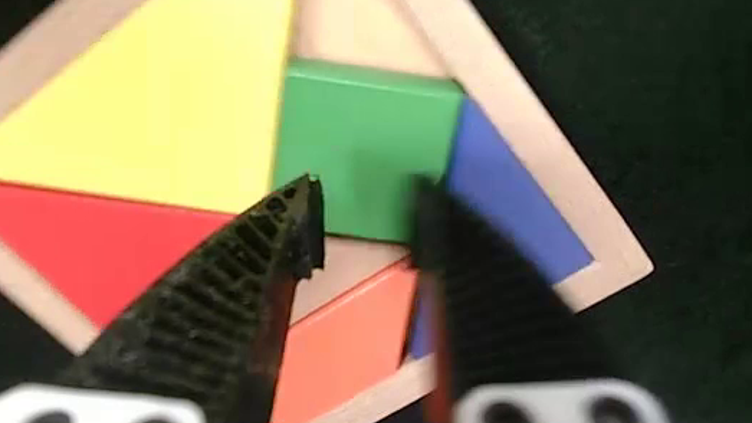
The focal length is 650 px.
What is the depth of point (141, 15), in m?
0.119
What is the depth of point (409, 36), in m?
0.125
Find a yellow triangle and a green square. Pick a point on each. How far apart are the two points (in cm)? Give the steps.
Yellow triangle: at (164, 114), depth: about 12.7 cm
Green square: at (363, 128), depth: about 12.8 cm
Difference across the image: about 3.9 cm
Depth difference = 12.8 - 12.7 = 0.1 cm
Straight-line distance = sqrt(difference across the image^2 + depth difference^2) = sqrt(3.9^2 + 0.1^2) = 3.9 cm
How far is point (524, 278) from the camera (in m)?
0.101
